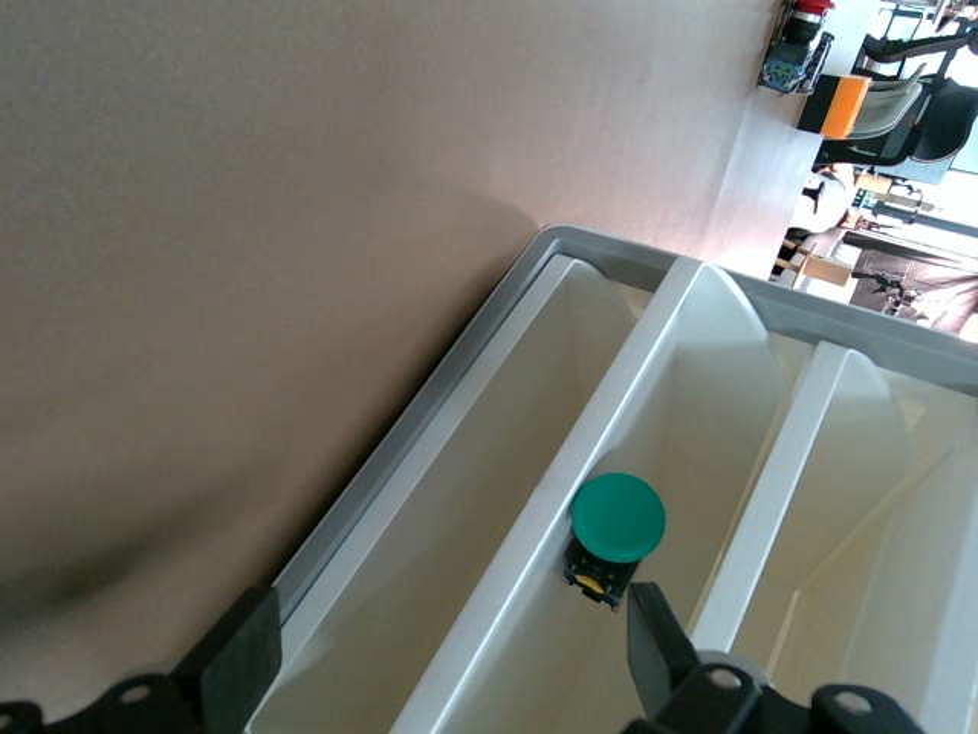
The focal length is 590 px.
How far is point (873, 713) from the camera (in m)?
0.092
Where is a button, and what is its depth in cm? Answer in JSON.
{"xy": [616, 520], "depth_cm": 22.4}
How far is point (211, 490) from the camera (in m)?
0.193
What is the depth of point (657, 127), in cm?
40.2
